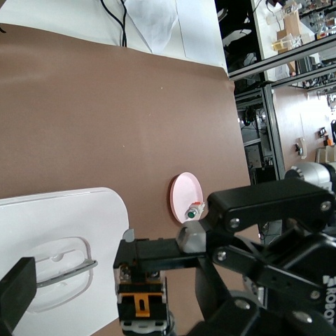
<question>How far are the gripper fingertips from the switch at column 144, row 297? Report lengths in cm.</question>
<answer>Roughly 2.2 centimetres</answer>
